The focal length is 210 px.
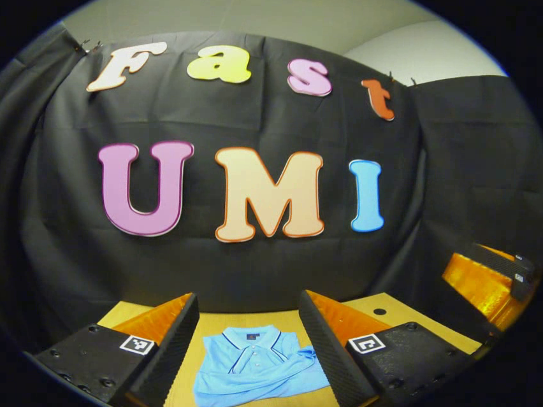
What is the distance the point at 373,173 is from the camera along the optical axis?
657 millimetres

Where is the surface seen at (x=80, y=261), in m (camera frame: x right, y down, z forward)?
(-0.644, 0.225, 0.436)

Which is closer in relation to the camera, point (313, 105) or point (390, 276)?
point (313, 105)

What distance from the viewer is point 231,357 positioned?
35.3 cm

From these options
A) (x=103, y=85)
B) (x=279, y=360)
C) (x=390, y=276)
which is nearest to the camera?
(x=279, y=360)

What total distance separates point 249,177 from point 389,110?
0.733m

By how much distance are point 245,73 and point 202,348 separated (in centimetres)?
98.5

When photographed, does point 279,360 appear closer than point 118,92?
Yes

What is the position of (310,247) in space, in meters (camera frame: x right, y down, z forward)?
(0.126, 0.157, 0.623)

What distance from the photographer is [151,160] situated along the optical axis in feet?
1.620

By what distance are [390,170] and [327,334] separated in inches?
30.95

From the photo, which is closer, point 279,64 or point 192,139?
point 192,139

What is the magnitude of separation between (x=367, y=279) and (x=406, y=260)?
0.217 meters

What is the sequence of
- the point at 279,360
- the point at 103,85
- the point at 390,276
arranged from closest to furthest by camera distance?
the point at 279,360, the point at 103,85, the point at 390,276

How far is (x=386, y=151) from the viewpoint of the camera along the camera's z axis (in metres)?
0.684

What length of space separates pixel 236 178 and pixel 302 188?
0.200 m

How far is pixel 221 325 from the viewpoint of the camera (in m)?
0.509

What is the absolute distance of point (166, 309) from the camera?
93 mm

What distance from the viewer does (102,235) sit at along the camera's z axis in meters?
0.463

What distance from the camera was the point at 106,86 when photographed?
1.406ft

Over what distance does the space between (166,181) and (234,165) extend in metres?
0.197

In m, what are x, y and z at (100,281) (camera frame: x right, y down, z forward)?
(-0.587, 0.311, 0.470)

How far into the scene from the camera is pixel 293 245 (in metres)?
0.607
